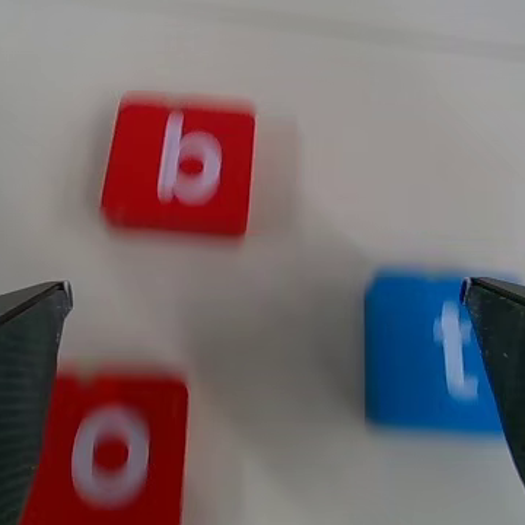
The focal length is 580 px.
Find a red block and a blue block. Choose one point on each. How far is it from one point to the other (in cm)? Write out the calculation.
Red block: at (108, 483), depth ≈ 10.2 cm
Blue block: at (426, 374), depth ≈ 11.0 cm
Offset across the image ≈ 6.2 cm
Depth offset = 11.0 - 10.2 = 0.8 cm
Straight-line distance = √(offset across the image² + depth offset²) = √(6.2² + 0.8²) = 6.3 cm
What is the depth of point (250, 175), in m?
0.13
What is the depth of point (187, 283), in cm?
13.3
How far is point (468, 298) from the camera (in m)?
0.10
